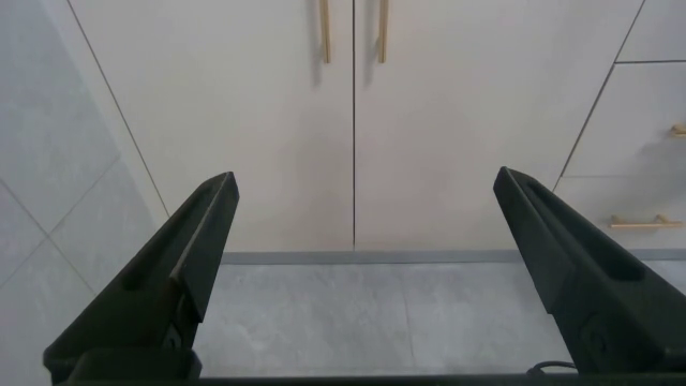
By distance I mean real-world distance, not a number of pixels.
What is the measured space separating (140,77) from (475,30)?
1.769 ft

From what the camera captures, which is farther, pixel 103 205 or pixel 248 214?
pixel 248 214

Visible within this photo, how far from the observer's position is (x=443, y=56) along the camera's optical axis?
1.793 feet

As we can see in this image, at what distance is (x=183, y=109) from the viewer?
0.60 meters

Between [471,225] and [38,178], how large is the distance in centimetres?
79.4

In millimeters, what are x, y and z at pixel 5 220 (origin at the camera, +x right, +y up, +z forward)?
(-435, -26, 441)

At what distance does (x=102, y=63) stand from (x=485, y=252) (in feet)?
3.03

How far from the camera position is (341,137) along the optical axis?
2.115 ft

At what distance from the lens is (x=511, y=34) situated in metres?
0.52

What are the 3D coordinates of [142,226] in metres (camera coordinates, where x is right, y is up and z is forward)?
(-0.420, -0.057, 0.724)

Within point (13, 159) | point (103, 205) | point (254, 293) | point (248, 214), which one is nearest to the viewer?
point (13, 159)

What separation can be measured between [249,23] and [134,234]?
47.6cm

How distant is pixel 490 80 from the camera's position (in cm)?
57.1

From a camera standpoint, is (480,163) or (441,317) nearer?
(480,163)

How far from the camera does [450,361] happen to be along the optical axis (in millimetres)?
744

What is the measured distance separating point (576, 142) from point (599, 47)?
0.575 ft

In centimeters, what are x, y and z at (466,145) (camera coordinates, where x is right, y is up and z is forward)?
(23.5, 10.3, 65.2)

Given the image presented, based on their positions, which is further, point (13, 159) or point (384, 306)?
point (384, 306)

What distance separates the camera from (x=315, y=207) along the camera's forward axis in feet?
2.49

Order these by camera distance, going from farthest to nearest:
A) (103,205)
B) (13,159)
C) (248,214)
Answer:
(248,214) > (103,205) > (13,159)

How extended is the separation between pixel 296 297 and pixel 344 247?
183mm

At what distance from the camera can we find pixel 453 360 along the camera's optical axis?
0.75 metres

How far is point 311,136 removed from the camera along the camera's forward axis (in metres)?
0.64
